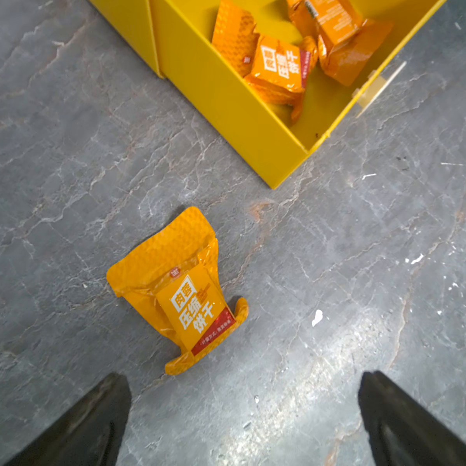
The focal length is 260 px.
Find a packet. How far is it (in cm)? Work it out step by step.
Position in the image: (166, 279)
Opposite edges: (149, 238), (218, 345)
Size in pixels = √((218 − 149)² + (345 − 238)²) = 127 px
Physical size ≈ 7.5 cm
Depth = focal length × physical size / size in pixels = 260 × 7.5 / 127 = 15.4 cm
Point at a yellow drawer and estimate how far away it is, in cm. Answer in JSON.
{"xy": [166, 30], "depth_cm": 14.7}
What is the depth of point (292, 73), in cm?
18.7
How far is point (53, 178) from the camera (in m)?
0.166
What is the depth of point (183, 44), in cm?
14.6
